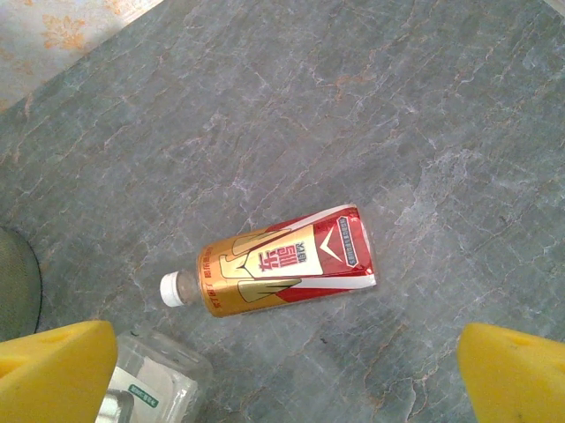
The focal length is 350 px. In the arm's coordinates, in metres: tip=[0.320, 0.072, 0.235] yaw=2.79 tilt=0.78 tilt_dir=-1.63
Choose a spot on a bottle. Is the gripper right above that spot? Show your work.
Bottle: pixel (312, 256)
Spot straight below the gripper: (355, 318)
Error right in the picture ≈ -0.023 m
Error up in the picture ≈ 0.046 m
Picture right, in the arm's axes = (cos(yaw), sin(yaw)) = (cos(2.79), sin(2.79)) = (-0.939, 0.344)
Picture up, in the arm's axes = (-sin(yaw), cos(yaw)) = (-0.344, -0.939)
Move = error right × picture right + error up × picture up = -0.023 × (-0.939, 0.344) + 0.046 × (-0.344, -0.939) = (0.006, -0.051) m
New position = tip + move = (0.320, 0.072) + (0.006, -0.051) = (0.326, 0.021) m
Length of the move = √(0.006² + (-0.051)²) = 0.051 m
Lined up (within 0.02 m)? 0.051 ≥ 0.02, so no
